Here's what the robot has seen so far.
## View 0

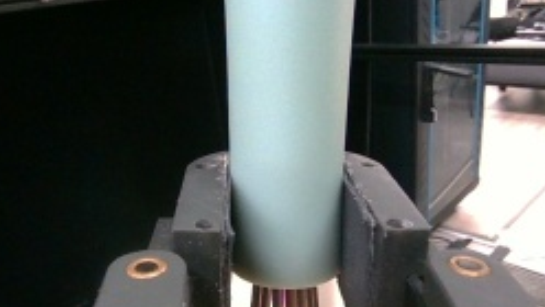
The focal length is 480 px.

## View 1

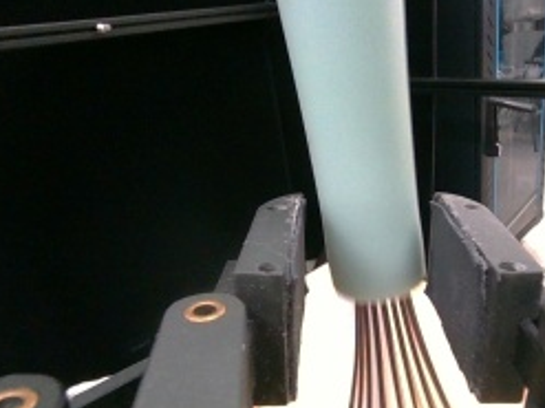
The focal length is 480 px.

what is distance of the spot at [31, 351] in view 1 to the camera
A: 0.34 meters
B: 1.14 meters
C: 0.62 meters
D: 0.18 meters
B
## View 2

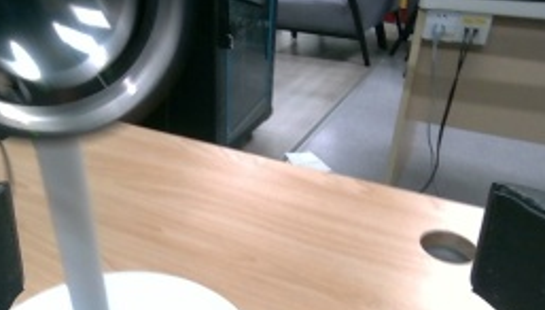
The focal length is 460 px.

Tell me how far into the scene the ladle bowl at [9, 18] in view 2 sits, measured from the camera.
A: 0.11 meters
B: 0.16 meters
B
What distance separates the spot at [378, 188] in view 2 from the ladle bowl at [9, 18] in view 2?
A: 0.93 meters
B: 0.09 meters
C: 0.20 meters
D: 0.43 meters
D
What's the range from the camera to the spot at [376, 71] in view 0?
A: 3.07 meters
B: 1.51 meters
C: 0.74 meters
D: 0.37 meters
B
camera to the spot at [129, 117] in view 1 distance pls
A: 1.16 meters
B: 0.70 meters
A
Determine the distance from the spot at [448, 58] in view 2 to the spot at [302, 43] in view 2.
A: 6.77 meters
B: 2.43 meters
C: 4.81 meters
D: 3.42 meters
B
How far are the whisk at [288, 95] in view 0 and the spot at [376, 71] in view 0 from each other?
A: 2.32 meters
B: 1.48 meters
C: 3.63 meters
B
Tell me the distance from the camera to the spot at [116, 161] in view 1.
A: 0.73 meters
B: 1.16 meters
B
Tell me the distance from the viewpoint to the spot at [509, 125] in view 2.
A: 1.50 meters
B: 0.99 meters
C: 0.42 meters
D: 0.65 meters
A
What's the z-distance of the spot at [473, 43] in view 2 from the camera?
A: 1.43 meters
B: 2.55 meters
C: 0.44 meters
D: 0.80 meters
A
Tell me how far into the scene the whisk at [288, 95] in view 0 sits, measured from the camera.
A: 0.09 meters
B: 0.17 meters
A
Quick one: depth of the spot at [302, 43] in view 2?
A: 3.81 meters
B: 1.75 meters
A
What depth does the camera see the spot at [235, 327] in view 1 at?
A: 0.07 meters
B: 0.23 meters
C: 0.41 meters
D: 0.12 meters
A
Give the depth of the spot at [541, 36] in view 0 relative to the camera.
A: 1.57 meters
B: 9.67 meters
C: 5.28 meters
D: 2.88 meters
D
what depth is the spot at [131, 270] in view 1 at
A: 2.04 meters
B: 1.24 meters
B
